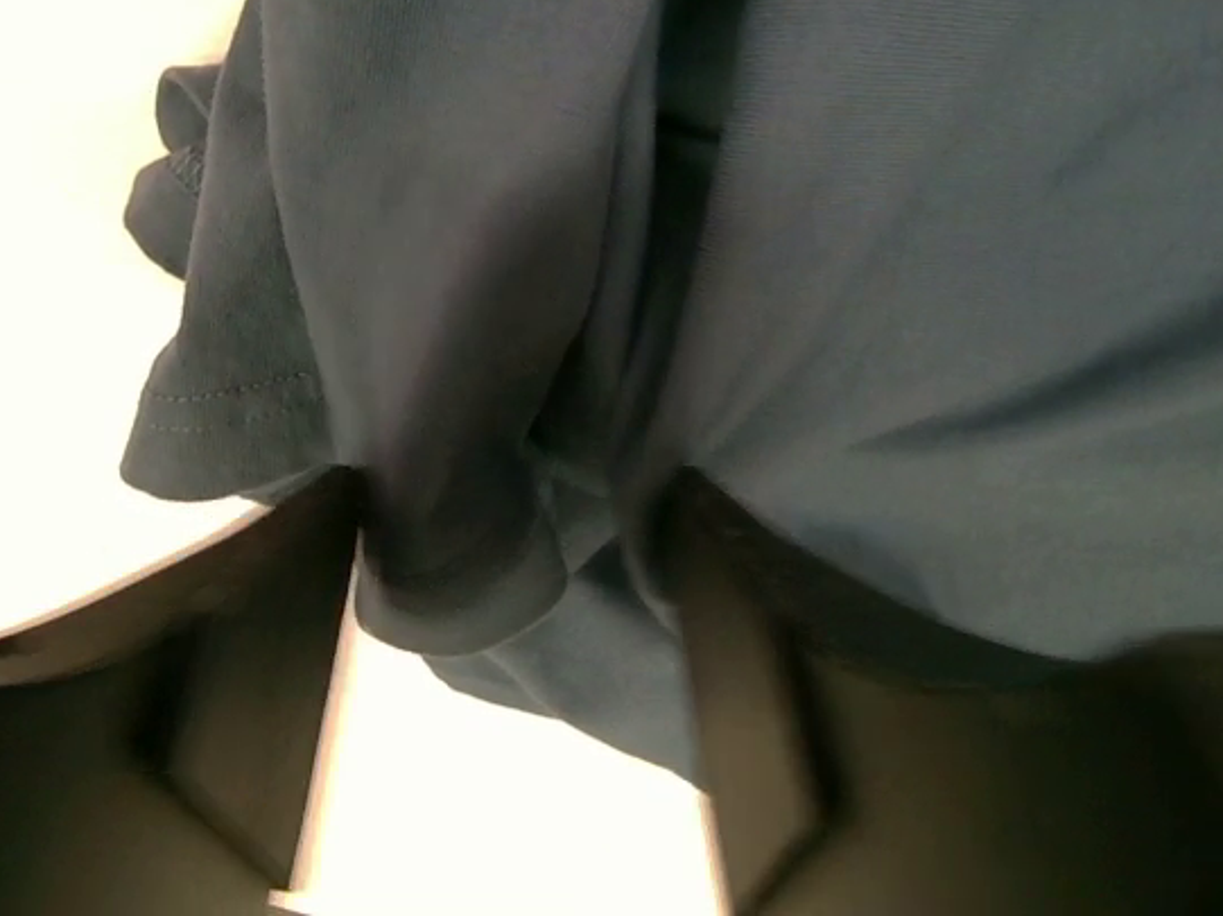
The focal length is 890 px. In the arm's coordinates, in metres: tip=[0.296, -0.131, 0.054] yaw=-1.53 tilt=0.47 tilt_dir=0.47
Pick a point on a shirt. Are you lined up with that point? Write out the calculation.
Shirt: pixel (471, 555)
Where the gripper would land: (509, 482)
Offset right in the picture ~ -0.004 m
Offset up in the picture ~ -0.009 m
Picture right, in the arm's axes = (cos(yaw), sin(yaw)) = (cos(-1.53), sin(-1.53)) = (0.041, -0.999)
Picture up, in the arm's axes = (-sin(yaw), cos(yaw)) = (0.999, 0.041)
Move = offset right * picture right + offset up * picture up = -0.004 * (0.041, -0.999) + (-0.009) * (0.999, 0.041) = (-0.009, 0.004) m
New position = tip + move = (0.296, -0.131) + (-0.009, 0.004) = (0.287, -0.127) m
Length of the move = sqrt((-0.009)**2 + 0.004**2) = 0.010 m
Lined up (within 0.02 m)? 0.010 < 0.02, so yes
